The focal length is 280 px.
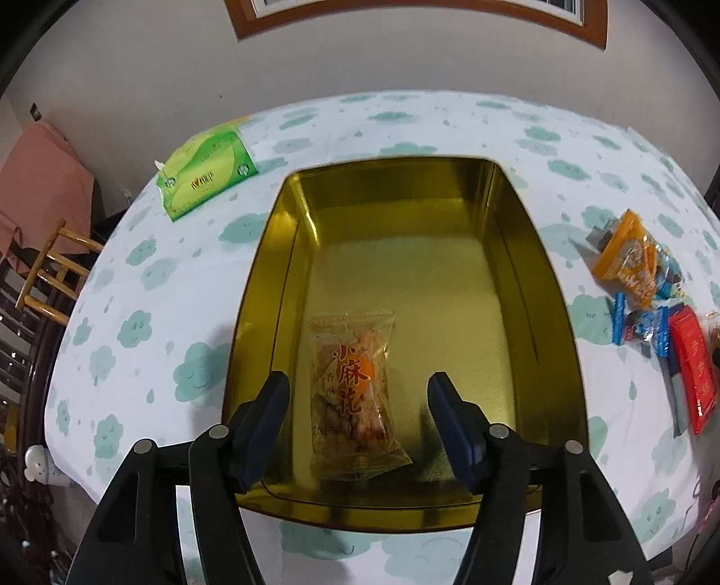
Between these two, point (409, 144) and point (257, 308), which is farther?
point (409, 144)

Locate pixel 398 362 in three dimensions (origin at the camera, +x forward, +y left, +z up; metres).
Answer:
(0.169, -0.025, -0.035)

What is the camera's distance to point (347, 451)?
130mm

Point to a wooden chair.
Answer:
(40,264)

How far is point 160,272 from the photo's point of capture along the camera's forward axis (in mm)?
253

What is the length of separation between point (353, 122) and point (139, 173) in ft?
5.830

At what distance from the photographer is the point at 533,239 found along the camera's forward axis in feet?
0.475

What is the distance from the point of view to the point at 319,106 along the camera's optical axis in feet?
1.350

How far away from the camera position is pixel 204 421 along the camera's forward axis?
16.5 cm

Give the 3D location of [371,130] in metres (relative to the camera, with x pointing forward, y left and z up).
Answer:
(0.322, -0.019, 0.237)

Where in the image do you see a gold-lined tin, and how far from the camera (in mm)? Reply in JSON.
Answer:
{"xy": [508, 234], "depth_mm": 186}

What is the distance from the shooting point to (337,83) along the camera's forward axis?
856mm

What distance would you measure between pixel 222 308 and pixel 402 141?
0.280 metres

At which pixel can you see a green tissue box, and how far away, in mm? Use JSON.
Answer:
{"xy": [207, 171], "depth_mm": 271}

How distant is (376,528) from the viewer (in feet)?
0.279

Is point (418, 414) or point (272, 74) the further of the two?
point (272, 74)

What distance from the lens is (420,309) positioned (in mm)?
184

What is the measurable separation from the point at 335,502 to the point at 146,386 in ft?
0.613

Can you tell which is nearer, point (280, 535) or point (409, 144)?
point (280, 535)

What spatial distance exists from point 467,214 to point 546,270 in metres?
0.105
